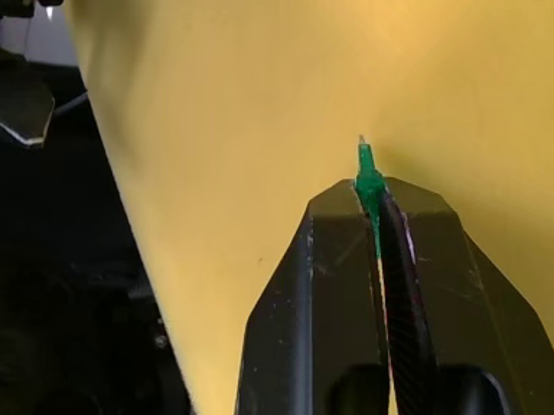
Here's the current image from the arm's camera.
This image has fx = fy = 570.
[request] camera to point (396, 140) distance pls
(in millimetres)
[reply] 105 mm
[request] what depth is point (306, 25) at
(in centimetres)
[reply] 12.4 cm
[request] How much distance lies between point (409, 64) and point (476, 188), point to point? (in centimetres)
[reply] 2.6 cm
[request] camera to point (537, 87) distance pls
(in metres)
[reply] 0.079 m
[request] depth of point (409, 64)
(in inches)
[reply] 3.9 in
